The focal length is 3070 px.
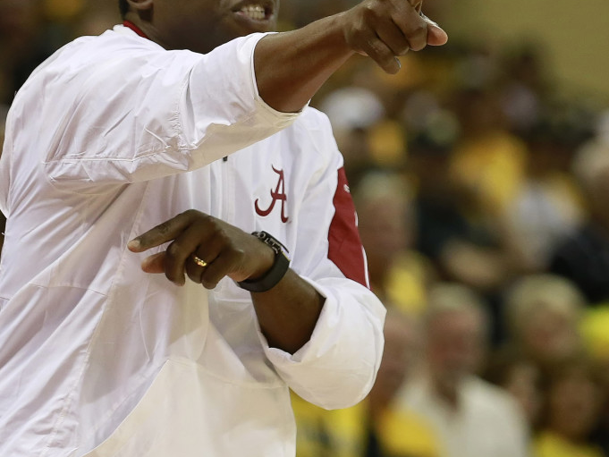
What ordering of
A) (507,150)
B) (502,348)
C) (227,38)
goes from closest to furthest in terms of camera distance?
(227,38)
(502,348)
(507,150)

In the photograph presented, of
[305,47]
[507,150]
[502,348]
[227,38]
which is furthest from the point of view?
[507,150]

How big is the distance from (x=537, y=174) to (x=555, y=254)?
208cm

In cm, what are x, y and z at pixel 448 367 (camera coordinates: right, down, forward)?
(54, 52, 1153)

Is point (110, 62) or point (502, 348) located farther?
point (502, 348)

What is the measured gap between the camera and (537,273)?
15.8m

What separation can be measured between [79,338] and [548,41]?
20.7 metres

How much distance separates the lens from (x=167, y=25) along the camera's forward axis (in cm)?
475

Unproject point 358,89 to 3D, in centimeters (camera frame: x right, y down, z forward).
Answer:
(32, -81, 1807)

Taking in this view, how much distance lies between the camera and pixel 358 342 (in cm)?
459

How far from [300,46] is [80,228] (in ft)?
2.27

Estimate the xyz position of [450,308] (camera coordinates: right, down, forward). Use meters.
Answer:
(0.56, 0.31, 11.75)

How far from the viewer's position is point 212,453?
14.3 ft

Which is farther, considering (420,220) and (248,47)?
(420,220)

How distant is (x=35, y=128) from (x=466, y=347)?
284 inches

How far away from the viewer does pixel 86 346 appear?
14.1 ft

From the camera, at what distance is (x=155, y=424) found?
425 centimetres

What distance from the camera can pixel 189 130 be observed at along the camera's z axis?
3.97m

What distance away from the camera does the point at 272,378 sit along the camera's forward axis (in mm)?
4564

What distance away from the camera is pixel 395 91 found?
19440 millimetres

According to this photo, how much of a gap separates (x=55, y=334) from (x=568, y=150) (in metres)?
14.1

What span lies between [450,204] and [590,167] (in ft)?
3.92

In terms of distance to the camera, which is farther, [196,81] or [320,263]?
[320,263]
